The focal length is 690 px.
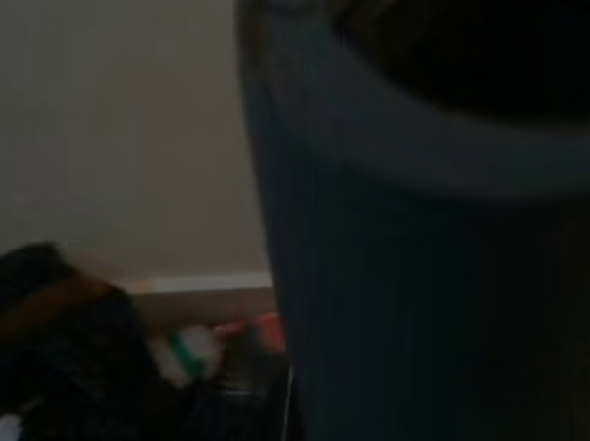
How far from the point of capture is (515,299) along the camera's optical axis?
4.8 centimetres

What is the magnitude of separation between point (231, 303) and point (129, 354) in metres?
0.147

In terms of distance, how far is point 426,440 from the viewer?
5.2cm

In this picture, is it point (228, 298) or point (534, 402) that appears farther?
point (228, 298)

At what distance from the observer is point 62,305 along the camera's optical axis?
2.665 ft

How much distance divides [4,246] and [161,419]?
0.269 m

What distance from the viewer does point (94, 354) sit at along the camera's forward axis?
0.792 m

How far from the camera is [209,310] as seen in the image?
35.74 inches

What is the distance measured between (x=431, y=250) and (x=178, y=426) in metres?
0.771

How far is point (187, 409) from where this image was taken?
78.2cm

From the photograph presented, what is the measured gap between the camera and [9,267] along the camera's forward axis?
80.2cm

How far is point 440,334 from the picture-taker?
49mm

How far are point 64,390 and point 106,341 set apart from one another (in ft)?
0.223

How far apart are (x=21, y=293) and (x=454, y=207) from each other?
2.705 feet

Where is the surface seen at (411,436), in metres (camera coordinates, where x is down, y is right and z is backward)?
(0.016, 0.009, -0.053)

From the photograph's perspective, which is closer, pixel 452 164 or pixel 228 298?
pixel 452 164

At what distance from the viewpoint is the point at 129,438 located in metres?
0.774

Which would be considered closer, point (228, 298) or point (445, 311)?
point (445, 311)

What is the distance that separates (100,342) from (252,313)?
0.659 ft

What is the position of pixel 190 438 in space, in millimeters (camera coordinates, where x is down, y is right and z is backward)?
(236, -112, -766)

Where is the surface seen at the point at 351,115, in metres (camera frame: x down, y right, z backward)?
(-0.007, 0.004, -0.049)
